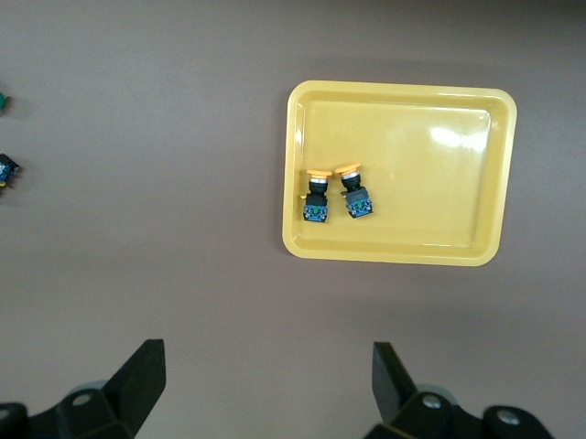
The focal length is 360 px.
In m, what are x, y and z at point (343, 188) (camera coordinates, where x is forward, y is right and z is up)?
(0.562, 0.077, 0.051)

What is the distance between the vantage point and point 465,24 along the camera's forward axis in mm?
519

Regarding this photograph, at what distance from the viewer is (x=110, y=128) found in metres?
0.558

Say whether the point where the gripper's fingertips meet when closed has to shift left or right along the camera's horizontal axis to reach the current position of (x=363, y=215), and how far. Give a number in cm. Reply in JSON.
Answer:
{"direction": "right", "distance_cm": 11.5}

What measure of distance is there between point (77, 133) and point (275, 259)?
37.5 centimetres

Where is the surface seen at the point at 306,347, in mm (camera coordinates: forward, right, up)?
(607, 19, -217)

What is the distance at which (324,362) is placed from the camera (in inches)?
24.02

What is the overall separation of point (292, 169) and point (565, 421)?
2.113 feet

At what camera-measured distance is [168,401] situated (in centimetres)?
63.1

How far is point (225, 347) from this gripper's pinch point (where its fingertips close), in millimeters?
487

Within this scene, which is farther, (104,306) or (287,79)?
(104,306)

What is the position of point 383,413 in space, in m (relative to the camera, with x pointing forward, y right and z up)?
(0.129, 0.032, -0.071)

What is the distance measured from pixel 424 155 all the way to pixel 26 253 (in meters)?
0.678

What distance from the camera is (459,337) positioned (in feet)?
1.955

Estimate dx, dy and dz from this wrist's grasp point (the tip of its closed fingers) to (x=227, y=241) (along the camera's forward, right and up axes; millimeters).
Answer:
(418, -100, 25)

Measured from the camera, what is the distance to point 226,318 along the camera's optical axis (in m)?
0.603

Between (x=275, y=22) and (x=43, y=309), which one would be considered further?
(x=43, y=309)

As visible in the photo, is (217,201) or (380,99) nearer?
(380,99)

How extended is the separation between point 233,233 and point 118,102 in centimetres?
27.2

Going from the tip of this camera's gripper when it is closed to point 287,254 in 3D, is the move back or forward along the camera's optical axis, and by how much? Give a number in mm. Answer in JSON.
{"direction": "forward", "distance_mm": 418}

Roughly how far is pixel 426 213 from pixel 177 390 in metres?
0.528

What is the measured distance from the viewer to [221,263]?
1.929 feet

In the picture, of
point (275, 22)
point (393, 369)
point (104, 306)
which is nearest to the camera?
point (393, 369)

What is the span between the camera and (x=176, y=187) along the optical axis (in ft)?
1.870

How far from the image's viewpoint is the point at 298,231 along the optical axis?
0.575 meters

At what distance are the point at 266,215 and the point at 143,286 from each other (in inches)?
9.65

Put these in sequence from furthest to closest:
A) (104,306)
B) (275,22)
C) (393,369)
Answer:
(104,306)
(275,22)
(393,369)
